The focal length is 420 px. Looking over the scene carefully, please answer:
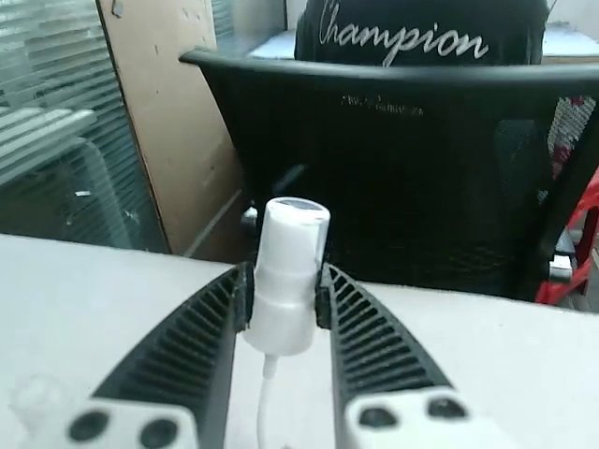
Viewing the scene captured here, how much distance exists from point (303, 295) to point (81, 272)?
0.416 m

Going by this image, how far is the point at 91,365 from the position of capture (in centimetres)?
36.1

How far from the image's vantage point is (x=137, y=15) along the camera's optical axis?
0.974 meters

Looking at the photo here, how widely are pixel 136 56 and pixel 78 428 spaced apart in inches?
42.24

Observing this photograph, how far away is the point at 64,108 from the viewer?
0.894 m

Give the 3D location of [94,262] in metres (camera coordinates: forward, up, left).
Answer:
(0.487, -0.043, 0.243)

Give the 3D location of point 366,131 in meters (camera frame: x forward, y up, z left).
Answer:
(0.500, 0.111, -0.071)

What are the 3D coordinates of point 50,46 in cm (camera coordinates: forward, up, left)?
(83.9, 35.6, 51.0)

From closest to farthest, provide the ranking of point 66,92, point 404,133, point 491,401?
point 491,401 → point 404,133 → point 66,92

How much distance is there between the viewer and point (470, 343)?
0.366 metres

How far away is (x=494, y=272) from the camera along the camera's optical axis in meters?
0.597

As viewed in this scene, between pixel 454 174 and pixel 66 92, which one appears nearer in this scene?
pixel 454 174

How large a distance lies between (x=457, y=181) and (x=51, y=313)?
46.3cm

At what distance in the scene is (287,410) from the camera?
31.9cm

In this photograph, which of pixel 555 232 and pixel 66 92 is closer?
pixel 555 232

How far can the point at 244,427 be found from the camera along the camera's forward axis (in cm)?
30.8

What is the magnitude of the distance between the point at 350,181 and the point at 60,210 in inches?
27.37

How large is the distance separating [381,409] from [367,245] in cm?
54.6

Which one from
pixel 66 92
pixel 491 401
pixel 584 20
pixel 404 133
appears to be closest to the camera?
pixel 491 401

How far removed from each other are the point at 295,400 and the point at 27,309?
0.293 metres

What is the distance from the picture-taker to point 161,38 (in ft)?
3.512

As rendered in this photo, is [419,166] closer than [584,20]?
Yes

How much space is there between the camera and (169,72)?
1.119 m
